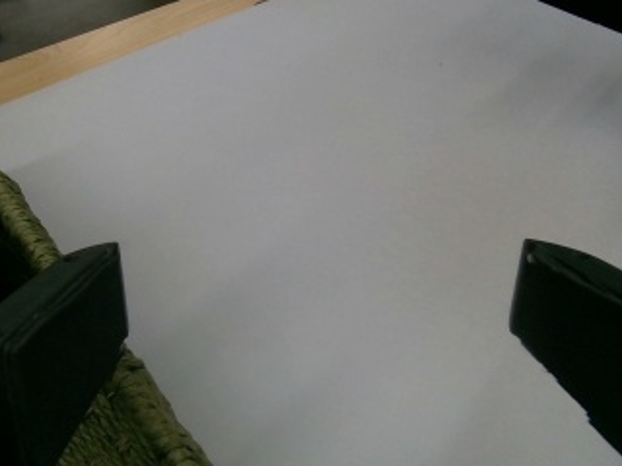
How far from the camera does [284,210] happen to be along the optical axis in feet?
0.970

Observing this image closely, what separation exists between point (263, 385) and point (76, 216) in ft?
0.550

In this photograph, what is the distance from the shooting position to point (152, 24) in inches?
17.99

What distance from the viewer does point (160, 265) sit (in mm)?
256

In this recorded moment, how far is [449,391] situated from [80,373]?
209mm

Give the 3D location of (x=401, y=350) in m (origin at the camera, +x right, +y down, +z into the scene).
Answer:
(0.051, 0.067, 0.244)

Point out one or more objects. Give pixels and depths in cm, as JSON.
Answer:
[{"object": "basket", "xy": [28, 228], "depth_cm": 12.4}]

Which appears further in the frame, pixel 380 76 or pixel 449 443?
pixel 380 76

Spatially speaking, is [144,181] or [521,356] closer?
[521,356]

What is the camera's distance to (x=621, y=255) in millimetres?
309

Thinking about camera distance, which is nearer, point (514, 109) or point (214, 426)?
point (214, 426)

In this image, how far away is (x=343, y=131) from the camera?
14.00 inches

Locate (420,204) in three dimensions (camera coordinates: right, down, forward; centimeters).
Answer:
(7.9, -2.1, 31.5)

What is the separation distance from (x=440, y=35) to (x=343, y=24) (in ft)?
0.349

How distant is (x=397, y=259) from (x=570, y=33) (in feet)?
1.330

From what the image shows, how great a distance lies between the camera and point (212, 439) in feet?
0.663

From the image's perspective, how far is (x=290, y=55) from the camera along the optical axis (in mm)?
415

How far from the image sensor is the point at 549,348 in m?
0.085
